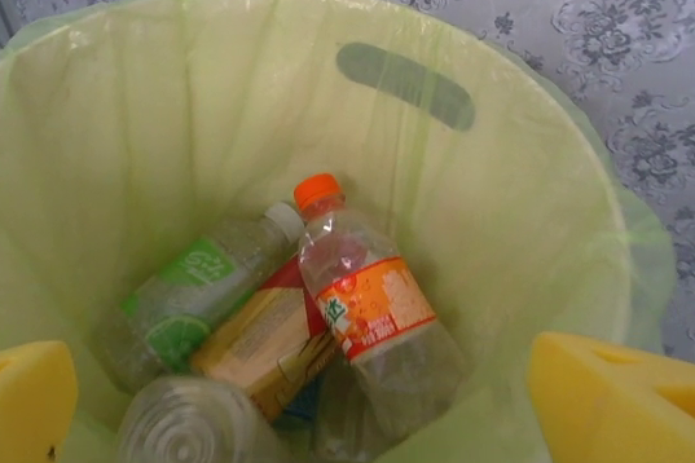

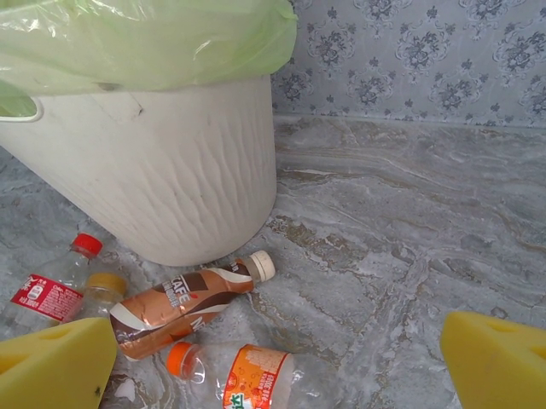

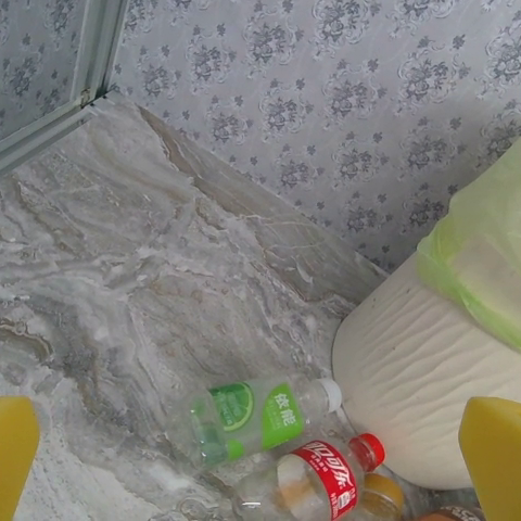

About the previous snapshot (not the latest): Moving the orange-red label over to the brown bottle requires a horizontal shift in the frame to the left.
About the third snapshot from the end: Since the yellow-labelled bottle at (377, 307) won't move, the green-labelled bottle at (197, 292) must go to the right in the image to meet it.
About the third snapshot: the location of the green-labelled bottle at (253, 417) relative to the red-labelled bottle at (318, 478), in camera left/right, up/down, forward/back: 5.1cm to the left, 4.5cm up and 0.8cm forward
